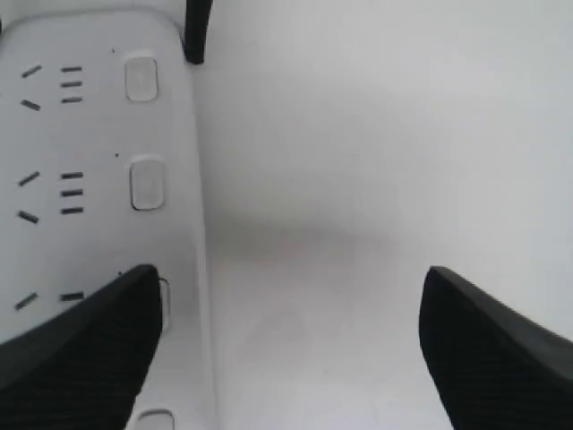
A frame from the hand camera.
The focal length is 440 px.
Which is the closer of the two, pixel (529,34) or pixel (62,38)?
Pixel (62,38).
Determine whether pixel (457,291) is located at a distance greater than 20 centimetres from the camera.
Nope.
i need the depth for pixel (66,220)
15.2 centimetres.
